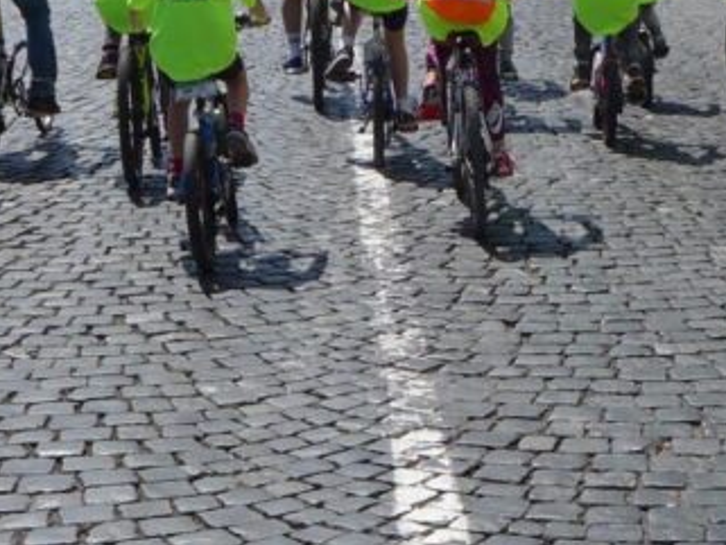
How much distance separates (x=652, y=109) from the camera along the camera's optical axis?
553 inches

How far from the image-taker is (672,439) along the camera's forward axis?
6.90m

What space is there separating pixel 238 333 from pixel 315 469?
179 centimetres

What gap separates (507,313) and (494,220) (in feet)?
6.18

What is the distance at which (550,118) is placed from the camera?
542 inches

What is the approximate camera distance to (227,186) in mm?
9962

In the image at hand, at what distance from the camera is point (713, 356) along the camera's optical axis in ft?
26.0

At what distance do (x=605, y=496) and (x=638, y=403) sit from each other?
3.22ft

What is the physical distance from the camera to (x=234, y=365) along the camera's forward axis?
800cm

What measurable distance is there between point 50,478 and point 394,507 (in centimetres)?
103

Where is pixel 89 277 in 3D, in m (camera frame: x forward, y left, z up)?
(9.58, 1.06, -0.02)

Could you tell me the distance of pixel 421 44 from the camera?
681 inches

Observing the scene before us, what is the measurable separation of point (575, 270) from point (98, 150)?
4340 mm

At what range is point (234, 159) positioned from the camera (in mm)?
9899

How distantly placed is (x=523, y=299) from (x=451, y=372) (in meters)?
1.18

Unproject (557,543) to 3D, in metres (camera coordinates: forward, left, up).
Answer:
(6.00, -0.49, -0.68)

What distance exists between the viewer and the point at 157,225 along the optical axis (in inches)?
420

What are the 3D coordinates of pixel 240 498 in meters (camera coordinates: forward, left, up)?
(6.49, 0.32, -0.60)
